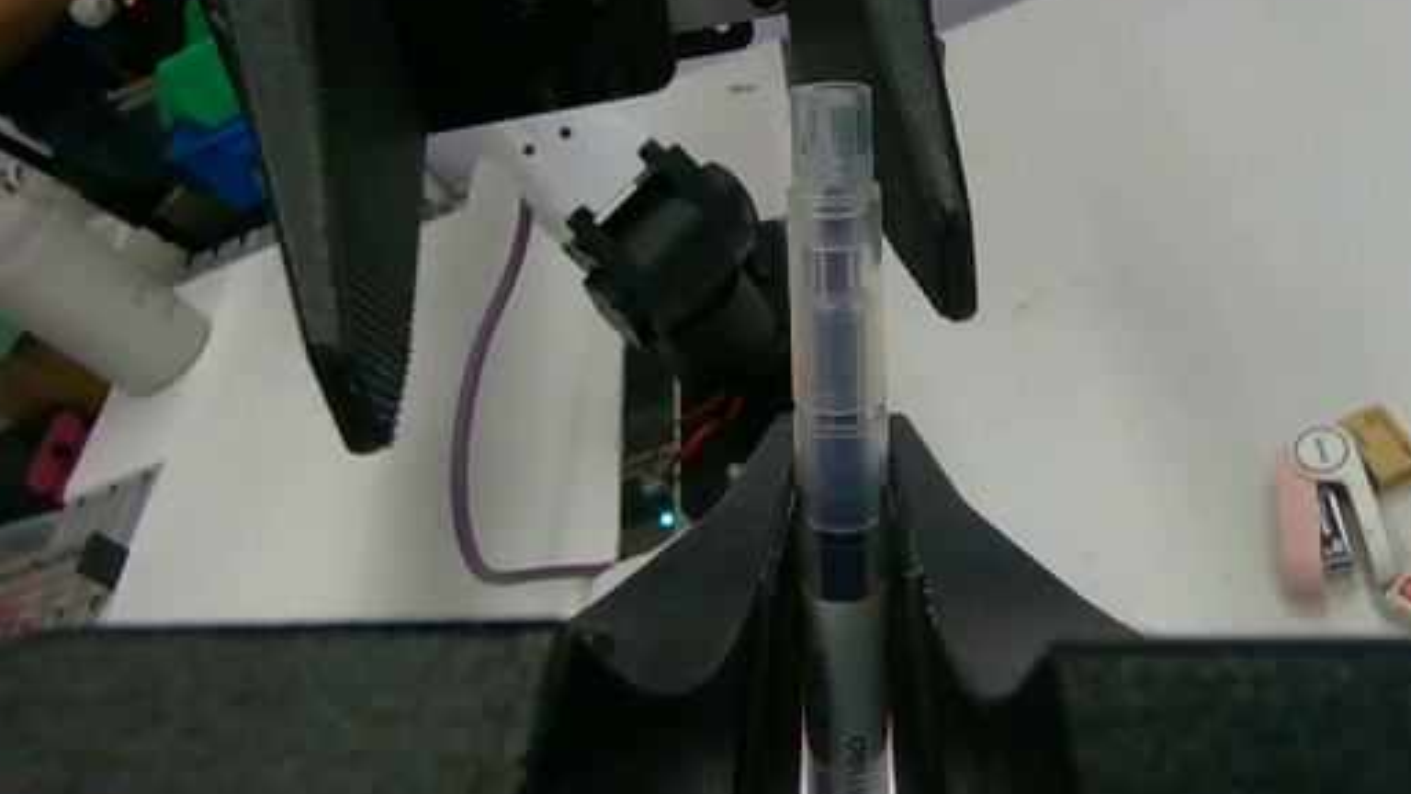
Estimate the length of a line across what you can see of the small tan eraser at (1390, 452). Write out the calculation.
Real size ≈ 3.5 cm
Opposite edges: (1367, 405), (1405, 482)
Size in pixels = √((1405 − 1367)² + (482 − 405)²) = 86 px
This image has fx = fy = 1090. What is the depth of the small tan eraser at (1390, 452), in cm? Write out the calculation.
Distance from the camera = focal length × real size / size in pixels = 1090 × 3.5 / 86 = 44.4 cm
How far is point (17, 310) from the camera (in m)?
0.755
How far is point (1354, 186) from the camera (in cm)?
54.8
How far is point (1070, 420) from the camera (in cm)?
52.3
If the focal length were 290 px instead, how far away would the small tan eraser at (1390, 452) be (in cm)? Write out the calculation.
Distance from the camera = focal length × real size / size in pixels = 290 × 3.5 / 86 = 11.8 cm
